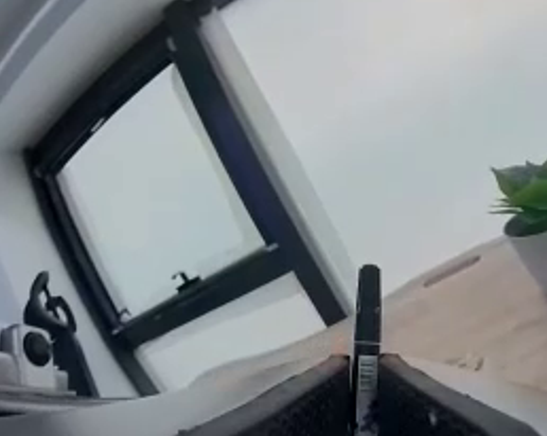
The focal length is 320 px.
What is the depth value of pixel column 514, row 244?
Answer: 29.8 cm
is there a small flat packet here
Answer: nope
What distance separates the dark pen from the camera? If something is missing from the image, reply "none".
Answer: 11.4 cm
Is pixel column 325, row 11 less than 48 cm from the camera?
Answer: nope
